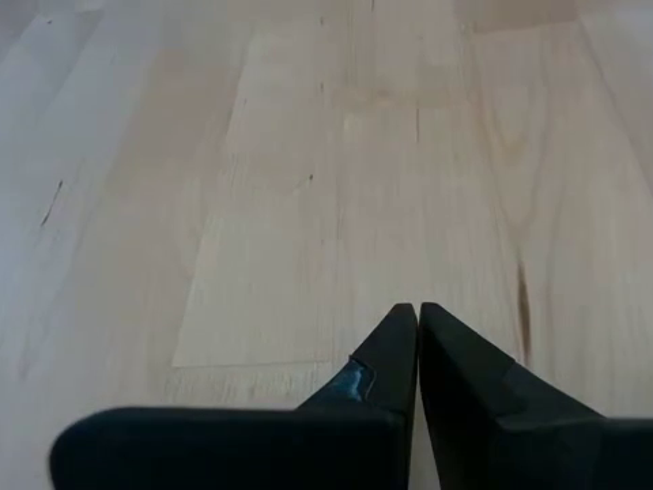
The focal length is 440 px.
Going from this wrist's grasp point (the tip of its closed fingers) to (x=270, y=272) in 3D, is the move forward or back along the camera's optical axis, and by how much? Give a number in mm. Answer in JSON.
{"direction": "forward", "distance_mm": 28}

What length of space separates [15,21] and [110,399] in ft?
0.832

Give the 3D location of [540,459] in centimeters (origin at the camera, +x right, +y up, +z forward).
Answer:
(2.1, -2.1, 4.2)

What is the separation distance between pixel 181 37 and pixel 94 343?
0.518ft

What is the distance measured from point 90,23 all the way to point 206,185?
0.155 meters

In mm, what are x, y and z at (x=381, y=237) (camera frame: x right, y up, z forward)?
(17, 2, 135)

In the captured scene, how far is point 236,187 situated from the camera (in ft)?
0.525

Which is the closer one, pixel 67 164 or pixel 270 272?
pixel 270 272

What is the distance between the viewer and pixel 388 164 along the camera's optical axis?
15.1 centimetres

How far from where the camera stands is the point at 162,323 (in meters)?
0.134

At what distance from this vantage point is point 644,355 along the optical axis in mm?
101

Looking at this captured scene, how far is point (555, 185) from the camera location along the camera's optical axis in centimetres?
13.2

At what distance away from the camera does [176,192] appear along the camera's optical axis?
165 mm

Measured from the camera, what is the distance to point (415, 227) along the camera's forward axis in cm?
13.5

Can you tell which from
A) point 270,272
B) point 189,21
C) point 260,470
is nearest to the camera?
point 260,470

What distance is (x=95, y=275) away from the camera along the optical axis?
0.149 m

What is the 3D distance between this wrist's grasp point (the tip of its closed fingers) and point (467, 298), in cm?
2.3

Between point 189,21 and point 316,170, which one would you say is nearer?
point 316,170

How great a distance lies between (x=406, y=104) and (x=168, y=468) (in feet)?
0.502

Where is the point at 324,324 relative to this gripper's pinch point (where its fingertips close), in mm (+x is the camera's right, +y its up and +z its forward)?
(-19, -2, 15)

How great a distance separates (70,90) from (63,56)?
33mm

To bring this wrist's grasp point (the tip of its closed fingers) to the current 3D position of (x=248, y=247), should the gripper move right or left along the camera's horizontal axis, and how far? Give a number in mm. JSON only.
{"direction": "left", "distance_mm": 44}

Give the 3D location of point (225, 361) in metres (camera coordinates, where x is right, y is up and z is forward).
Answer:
(-0.028, -0.032, 0.123)

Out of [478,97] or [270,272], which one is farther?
[478,97]

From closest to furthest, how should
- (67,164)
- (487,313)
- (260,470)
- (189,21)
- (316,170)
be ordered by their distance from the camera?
(260,470), (487,313), (316,170), (67,164), (189,21)

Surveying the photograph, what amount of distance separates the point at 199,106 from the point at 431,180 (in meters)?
0.106

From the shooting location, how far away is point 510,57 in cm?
16.6
